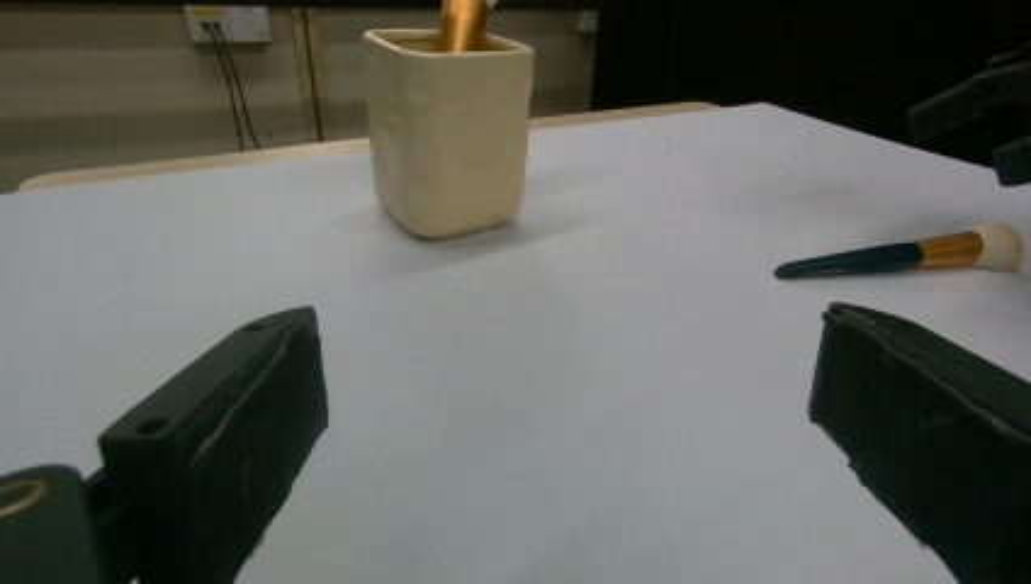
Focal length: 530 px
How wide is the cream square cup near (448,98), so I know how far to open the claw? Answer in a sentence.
The real width of the cream square cup near (448,98) is roughly 94 millimetres.
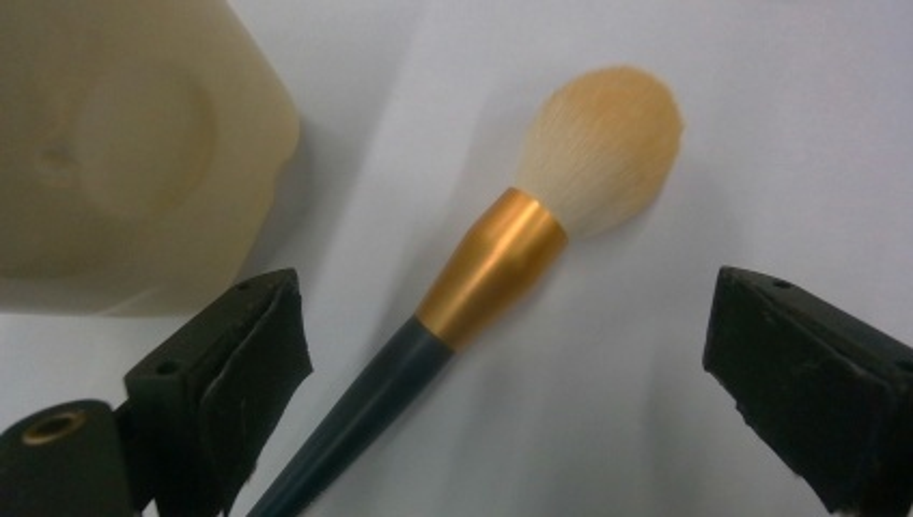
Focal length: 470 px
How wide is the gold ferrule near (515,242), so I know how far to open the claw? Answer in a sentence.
The real width of the gold ferrule near (515,242) is roughly 23 millimetres.
